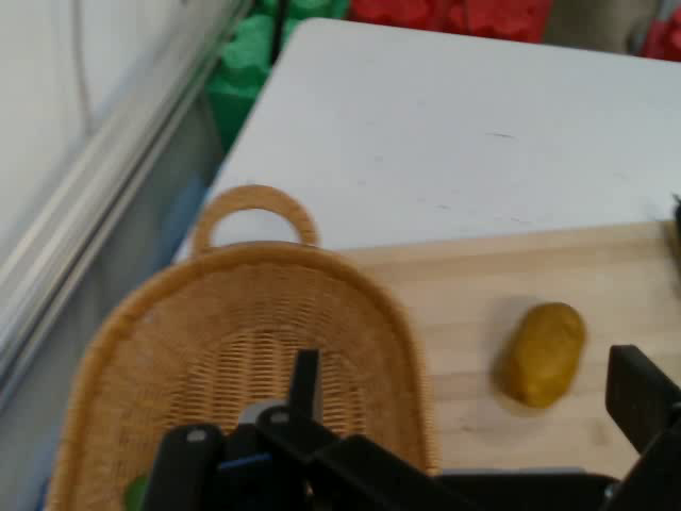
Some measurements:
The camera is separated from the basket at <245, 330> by 57cm.
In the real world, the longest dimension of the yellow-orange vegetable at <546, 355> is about 9cm.
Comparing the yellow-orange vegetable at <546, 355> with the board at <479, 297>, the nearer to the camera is the yellow-orange vegetable.
